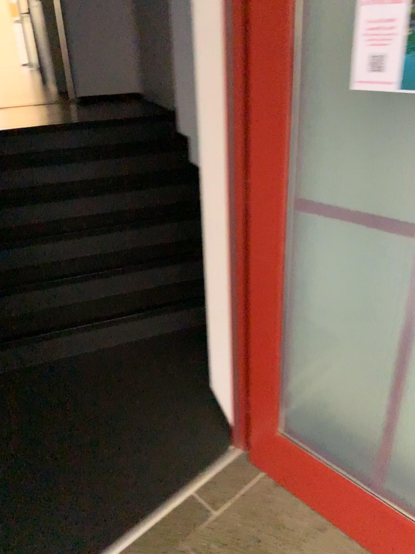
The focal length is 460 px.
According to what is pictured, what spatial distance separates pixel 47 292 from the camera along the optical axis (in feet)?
8.75

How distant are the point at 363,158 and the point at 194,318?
61.6 inches

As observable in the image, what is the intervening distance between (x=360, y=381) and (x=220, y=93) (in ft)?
3.23

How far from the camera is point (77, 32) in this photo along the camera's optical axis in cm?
416

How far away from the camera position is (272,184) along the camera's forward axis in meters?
1.31

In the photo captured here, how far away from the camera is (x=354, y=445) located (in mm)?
1493

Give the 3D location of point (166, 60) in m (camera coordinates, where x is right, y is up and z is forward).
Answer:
(-0.33, 1.70, 3.76)

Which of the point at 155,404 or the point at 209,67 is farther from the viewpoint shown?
the point at 155,404

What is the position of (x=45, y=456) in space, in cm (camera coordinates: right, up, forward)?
(-67, -77, 193)

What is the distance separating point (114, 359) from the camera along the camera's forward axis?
250cm

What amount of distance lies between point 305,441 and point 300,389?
21 cm

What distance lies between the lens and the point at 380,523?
1450 millimetres

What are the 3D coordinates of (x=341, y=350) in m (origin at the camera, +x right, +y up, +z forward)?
(0.41, -0.24, 1.40)

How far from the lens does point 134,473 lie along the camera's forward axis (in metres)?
1.83

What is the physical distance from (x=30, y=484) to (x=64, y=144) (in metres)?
2.30

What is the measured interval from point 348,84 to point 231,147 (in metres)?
0.38

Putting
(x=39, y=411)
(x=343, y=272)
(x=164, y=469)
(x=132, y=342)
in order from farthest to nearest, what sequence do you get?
(x=132, y=342) > (x=39, y=411) > (x=164, y=469) > (x=343, y=272)

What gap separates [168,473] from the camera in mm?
1822

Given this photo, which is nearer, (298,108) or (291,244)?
(298,108)

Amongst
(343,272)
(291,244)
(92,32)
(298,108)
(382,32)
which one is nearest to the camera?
(382,32)

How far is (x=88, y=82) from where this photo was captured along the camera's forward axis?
4352 millimetres

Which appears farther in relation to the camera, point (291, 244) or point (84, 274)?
point (84, 274)

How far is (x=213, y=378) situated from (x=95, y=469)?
0.64 m
